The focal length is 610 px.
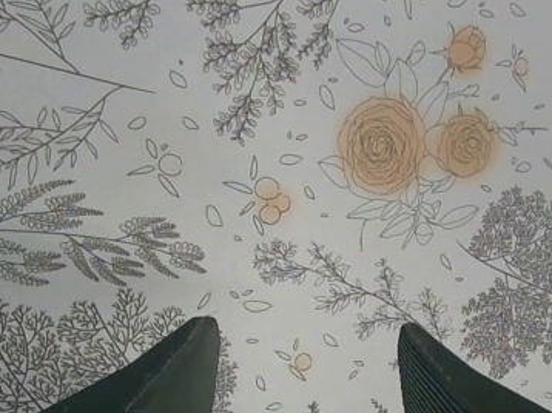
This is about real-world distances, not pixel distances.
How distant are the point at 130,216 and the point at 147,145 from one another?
2.5 cm

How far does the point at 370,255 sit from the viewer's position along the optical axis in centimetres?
24.7

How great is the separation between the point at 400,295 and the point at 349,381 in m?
0.043

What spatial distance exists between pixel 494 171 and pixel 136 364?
202 millimetres

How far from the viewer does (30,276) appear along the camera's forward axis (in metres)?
0.204

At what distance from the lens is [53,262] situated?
20.6cm

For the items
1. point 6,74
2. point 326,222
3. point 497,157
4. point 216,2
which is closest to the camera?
point 6,74

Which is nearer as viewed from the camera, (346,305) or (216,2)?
(216,2)

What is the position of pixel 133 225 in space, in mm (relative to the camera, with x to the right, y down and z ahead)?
(-50, 7, 214)

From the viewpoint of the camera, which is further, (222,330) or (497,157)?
(497,157)

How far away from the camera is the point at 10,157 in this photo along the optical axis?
19.9cm

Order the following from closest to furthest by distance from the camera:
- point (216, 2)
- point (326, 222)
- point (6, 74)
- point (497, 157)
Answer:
point (6, 74) → point (216, 2) → point (326, 222) → point (497, 157)

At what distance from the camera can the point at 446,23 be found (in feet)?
0.816

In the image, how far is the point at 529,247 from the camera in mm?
276

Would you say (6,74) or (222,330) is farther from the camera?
(222,330)

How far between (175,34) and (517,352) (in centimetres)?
20.8

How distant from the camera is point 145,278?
0.217 metres

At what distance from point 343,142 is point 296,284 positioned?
5.8 centimetres

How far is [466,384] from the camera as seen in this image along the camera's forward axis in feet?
0.315

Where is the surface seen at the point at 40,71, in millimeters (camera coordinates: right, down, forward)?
(-75, -42, 200)

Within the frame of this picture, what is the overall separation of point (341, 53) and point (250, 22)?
3.7 cm

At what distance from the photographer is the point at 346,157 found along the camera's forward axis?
23.9cm

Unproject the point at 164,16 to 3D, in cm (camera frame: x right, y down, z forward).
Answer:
(-3.7, -6.4, 21.2)
